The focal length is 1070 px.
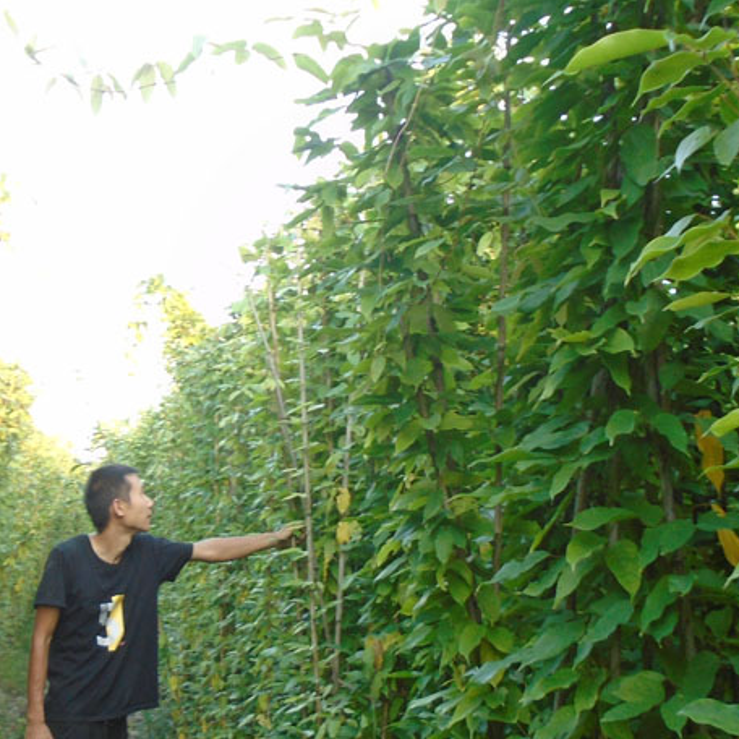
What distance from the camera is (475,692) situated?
6.73 ft

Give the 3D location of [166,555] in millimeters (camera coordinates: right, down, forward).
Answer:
(-859, 785, 4523)

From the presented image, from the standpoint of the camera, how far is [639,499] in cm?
175

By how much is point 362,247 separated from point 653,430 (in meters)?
1.28

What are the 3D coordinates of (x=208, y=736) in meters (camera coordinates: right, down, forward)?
(-0.94, 2.14, 6.18)

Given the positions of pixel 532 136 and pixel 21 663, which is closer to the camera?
pixel 532 136

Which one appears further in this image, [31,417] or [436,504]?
[31,417]

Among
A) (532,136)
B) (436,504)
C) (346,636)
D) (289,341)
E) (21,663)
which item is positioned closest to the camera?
(532,136)

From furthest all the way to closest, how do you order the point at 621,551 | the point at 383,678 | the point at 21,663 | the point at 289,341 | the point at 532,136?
the point at 21,663, the point at 289,341, the point at 383,678, the point at 532,136, the point at 621,551

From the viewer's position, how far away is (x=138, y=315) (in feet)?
32.6

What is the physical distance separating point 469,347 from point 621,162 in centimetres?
75

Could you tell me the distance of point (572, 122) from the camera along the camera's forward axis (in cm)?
196

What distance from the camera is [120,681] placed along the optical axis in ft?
13.7

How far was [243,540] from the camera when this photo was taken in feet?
13.5

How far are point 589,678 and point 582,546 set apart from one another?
22 centimetres

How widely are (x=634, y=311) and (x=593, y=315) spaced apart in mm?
210

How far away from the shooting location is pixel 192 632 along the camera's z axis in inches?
285

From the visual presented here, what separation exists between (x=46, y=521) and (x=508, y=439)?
1259 cm

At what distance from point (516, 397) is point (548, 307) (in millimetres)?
284

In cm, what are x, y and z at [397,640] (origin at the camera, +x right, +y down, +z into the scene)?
(8, 81, 316)

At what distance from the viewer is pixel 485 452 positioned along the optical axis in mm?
2478

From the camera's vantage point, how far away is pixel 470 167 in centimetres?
230

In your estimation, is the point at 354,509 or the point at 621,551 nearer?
the point at 621,551
